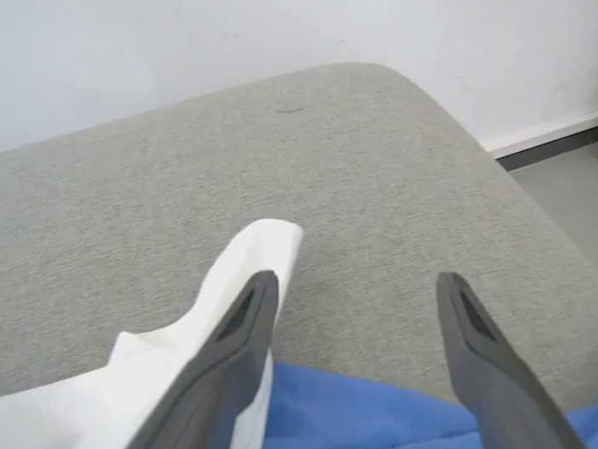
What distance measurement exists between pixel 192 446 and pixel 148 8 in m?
0.466

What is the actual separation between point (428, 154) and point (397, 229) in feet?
0.269

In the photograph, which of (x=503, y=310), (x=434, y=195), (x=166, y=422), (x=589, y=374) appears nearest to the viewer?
(x=166, y=422)

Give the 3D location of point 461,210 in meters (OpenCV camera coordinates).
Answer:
(0.101, -0.008, 0.253)

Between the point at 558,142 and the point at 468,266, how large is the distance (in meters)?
0.691

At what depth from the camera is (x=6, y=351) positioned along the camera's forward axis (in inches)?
8.74

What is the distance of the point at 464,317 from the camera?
8.7 cm

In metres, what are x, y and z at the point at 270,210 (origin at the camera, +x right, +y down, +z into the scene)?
(-0.018, -0.009, 0.268)

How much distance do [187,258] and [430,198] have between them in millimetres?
152

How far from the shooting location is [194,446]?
0.068 metres

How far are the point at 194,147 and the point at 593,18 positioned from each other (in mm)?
625

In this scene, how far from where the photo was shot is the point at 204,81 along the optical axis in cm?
50.7

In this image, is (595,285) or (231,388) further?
(595,285)

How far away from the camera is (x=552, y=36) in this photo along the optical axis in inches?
22.62

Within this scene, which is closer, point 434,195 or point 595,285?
point 595,285

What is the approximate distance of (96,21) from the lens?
437mm

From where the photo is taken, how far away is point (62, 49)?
448mm

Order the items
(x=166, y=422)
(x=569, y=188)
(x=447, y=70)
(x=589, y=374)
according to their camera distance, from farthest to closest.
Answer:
1. (x=569, y=188)
2. (x=447, y=70)
3. (x=589, y=374)
4. (x=166, y=422)

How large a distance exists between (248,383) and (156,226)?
20.0cm

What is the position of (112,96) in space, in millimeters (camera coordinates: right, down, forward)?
(-205, -142, 495)

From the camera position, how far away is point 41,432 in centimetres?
17.8

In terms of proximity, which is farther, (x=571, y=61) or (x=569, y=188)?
(x=569, y=188)

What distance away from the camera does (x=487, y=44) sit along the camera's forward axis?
0.560m
